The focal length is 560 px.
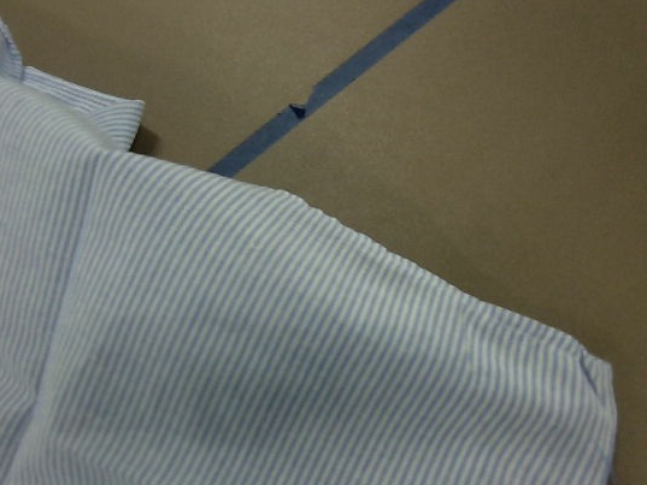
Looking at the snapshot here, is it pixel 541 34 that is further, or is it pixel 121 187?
pixel 541 34

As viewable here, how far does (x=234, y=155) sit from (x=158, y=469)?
11.5 cm

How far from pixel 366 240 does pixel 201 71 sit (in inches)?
4.96

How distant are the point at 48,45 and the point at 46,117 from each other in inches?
4.39

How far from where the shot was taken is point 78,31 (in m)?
0.266

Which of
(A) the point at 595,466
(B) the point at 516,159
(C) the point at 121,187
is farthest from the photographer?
(B) the point at 516,159

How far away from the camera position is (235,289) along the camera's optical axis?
0.150m

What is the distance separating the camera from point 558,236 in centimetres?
17.9

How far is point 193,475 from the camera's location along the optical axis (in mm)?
160

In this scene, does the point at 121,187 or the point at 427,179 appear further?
the point at 427,179

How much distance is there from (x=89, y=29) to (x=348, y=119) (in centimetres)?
14.4

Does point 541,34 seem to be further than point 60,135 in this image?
Yes

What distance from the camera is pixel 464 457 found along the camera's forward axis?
146 millimetres

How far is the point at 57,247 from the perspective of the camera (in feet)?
0.566

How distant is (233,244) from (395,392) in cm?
5.9

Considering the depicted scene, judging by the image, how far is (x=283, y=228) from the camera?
157 mm

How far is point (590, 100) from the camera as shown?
0.196 meters

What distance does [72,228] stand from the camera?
17.1 centimetres

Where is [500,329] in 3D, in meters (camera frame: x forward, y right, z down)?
(0.152, 0.048, 0.024)

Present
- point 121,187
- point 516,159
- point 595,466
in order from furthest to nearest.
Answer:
point 516,159
point 121,187
point 595,466

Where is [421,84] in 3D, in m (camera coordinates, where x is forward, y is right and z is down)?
(0.213, 0.037, -0.061)

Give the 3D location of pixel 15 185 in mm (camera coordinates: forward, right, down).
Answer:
(176, -98, -18)

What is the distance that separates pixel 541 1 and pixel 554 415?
0.159 m
